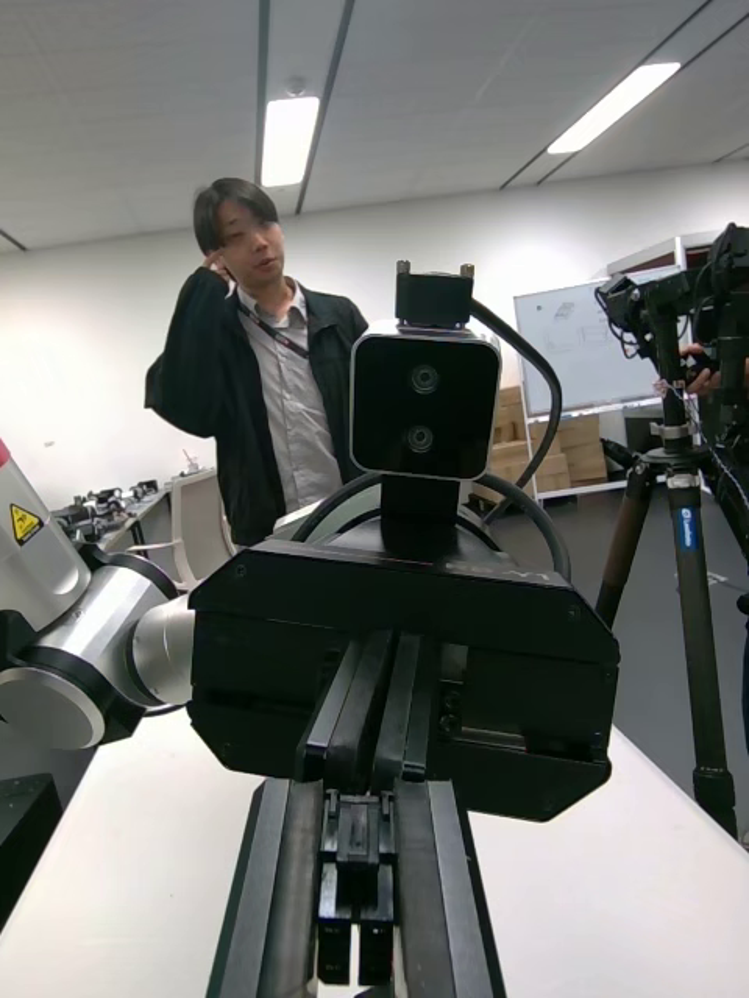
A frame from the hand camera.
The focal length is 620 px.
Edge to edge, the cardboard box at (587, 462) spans 29 centimetres.
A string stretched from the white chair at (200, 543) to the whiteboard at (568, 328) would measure 301 centimetres.
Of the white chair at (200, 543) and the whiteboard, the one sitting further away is the whiteboard.
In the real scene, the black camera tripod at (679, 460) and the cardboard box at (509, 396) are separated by 389 centimetres, point to point.
